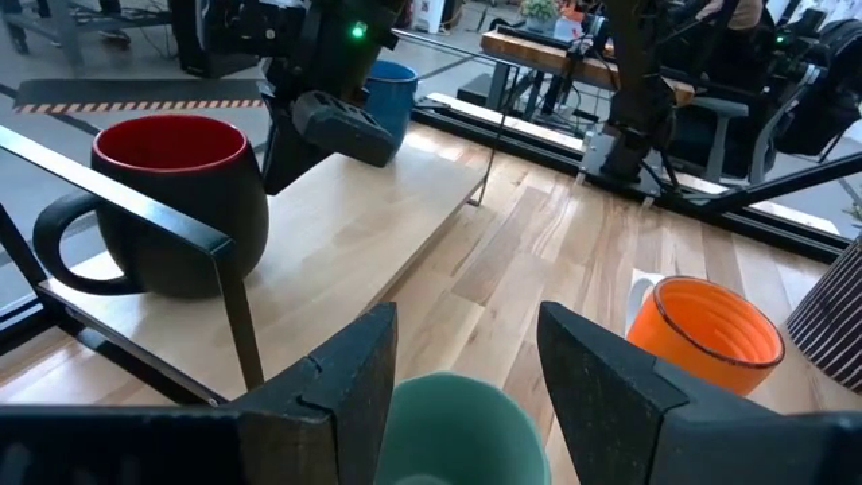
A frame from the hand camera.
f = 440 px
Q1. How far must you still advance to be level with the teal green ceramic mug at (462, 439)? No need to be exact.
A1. It's 9 centimetres.

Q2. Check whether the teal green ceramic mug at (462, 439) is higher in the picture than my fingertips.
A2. No.

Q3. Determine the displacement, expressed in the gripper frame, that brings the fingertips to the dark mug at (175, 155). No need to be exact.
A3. Travel 19 centimetres left, 1 centimetre up and 20 centimetres forward.

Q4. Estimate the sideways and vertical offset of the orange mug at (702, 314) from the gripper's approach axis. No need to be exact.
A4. In the gripper's own frame, pointing the fingers straight at the orange mug at (702, 314) calls for a shift of 20 centimetres right and 11 centimetres down.

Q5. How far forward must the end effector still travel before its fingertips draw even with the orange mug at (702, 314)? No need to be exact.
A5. About 20 centimetres.

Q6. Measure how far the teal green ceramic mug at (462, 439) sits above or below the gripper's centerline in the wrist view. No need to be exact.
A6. Offset is 13 centimetres down.

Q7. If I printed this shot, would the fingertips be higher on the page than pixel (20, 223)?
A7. No.

